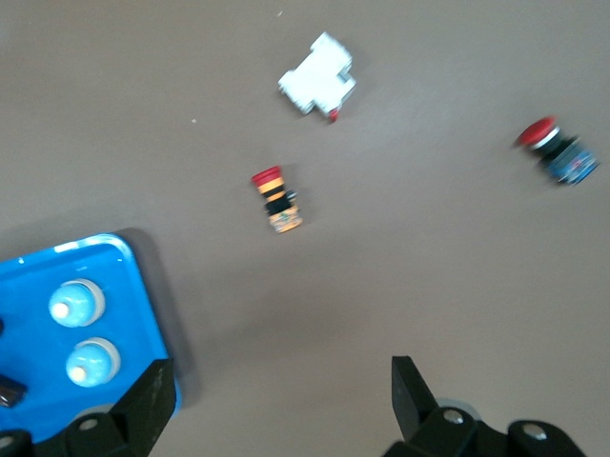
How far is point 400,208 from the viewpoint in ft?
1.51

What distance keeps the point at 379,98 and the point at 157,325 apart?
1.375ft

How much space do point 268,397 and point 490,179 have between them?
406 millimetres

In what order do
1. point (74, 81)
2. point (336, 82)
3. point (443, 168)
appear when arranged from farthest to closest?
point (74, 81) > point (443, 168) > point (336, 82)

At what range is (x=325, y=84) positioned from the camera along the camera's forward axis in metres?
0.42

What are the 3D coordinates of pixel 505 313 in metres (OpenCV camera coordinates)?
(0.251, 0.106, 0.463)

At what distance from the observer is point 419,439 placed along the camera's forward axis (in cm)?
9.3

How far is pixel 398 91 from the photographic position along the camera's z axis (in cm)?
44.2

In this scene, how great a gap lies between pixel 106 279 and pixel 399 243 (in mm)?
398

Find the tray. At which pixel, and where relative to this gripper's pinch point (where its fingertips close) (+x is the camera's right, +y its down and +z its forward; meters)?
(142, 324), offset (-0.217, 0.071, 0.344)

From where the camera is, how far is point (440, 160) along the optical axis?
0.45m

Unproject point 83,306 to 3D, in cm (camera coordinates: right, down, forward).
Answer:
(-29.5, 10.0, 48.2)

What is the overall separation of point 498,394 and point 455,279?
0.543ft

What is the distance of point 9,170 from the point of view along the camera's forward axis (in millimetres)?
500

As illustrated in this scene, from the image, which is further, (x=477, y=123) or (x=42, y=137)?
(x=42, y=137)

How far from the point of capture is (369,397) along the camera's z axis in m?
0.49

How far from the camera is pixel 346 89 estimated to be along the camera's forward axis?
1.361ft

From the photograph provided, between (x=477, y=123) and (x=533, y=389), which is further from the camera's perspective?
(x=533, y=389)
